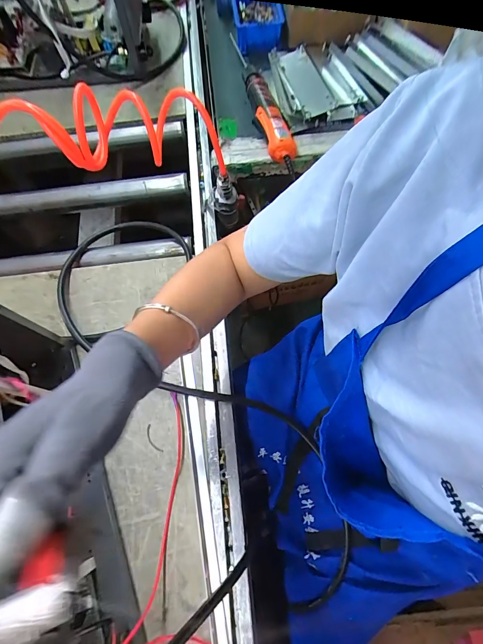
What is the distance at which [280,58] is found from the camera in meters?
0.66

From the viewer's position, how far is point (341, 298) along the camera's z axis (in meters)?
0.27

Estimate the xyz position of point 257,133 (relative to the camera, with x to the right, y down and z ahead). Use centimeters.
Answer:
(3.0, -35.0, 61.9)

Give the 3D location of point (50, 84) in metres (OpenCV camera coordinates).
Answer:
(-0.428, -0.533, 0.747)

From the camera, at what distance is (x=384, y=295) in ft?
0.75

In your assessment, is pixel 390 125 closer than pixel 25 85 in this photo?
Yes

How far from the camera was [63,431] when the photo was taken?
170 mm

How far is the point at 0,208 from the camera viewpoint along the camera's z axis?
657 mm

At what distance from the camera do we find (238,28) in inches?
26.42

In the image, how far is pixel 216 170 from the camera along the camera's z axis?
61.2cm

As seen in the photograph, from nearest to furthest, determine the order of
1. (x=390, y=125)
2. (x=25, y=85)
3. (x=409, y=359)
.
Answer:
1. (x=390, y=125)
2. (x=409, y=359)
3. (x=25, y=85)

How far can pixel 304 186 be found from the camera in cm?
27.0

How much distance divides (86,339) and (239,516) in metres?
0.33

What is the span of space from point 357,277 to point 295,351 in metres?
0.33

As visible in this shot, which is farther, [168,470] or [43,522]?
[168,470]

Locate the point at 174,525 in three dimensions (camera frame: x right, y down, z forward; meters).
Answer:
(-0.086, 0.263, 0.429)

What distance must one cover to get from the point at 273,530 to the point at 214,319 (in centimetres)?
41.8

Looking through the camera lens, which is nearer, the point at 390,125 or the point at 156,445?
the point at 390,125

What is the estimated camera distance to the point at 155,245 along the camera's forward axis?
59.7 cm

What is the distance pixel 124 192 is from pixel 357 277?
1.894ft

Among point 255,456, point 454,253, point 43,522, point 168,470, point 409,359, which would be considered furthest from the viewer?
point 255,456

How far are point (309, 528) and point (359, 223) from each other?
50.4cm

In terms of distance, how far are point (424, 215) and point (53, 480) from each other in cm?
24.1
